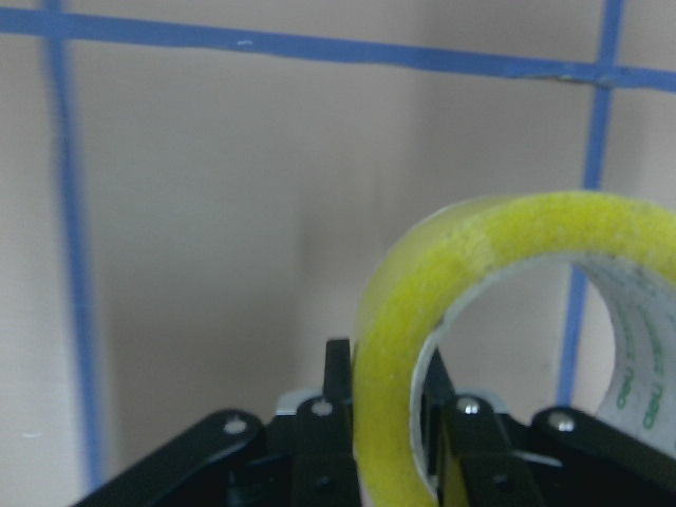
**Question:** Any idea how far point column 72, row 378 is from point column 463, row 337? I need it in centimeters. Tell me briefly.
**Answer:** Approximately 18.0 cm.

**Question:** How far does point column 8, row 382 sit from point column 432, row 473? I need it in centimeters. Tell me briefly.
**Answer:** Approximately 19.3 cm.

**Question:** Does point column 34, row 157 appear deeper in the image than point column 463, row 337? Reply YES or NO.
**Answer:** NO.

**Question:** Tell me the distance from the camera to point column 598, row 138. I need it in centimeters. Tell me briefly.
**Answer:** Approximately 23.0 cm.

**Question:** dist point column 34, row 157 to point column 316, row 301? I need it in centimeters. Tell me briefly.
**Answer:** Around 13.1 cm.

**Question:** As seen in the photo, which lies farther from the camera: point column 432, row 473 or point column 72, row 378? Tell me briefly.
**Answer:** Looks like point column 72, row 378.

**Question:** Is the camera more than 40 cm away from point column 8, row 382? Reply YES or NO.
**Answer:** NO.

